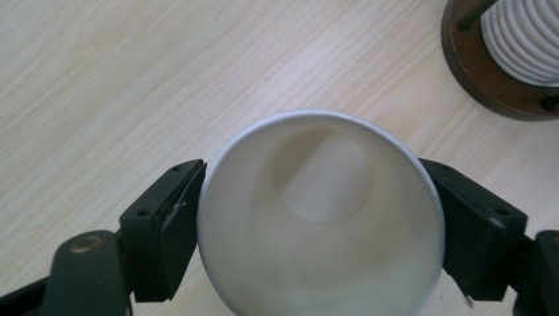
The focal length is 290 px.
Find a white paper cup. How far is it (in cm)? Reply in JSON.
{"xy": [321, 223], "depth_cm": 13.2}
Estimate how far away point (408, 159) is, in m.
0.079
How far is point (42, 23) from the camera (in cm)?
17.8
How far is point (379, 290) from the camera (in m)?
0.087
